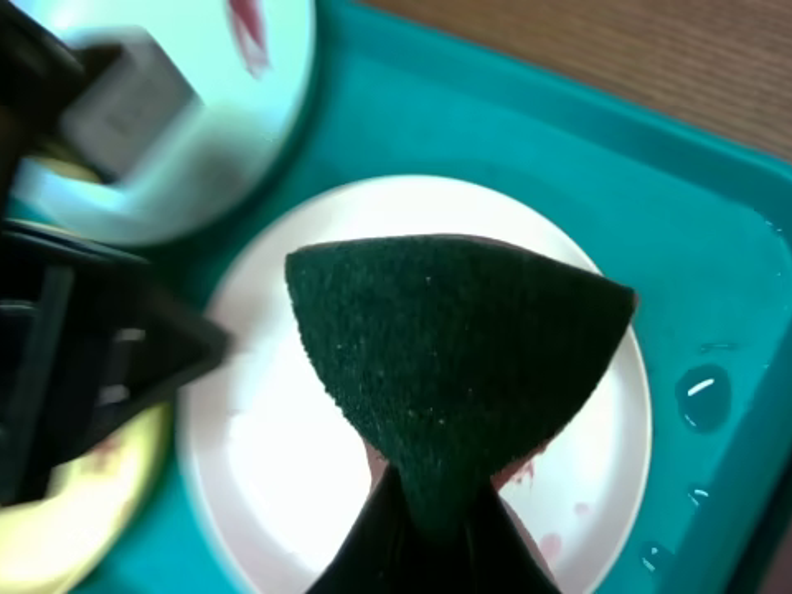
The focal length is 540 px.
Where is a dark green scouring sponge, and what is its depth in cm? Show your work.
Position in the image: (461, 330)
Edge pixels: (353, 241), (550, 436)
Apparent size = sqrt((550 - 353)^2 + (436 - 241)^2) = 277 px
Actual size ≈ 4.3 cm
Depth = focal length * actual size / apparent size = 540 * 4.3 / 277 = 8.4 cm
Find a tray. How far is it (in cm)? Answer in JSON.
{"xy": [703, 223], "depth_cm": 20.6}
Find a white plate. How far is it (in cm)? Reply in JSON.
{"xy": [274, 456], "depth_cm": 22.5}
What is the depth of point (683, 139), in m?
0.203
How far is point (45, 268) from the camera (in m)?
0.124
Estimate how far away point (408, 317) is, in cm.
8.0
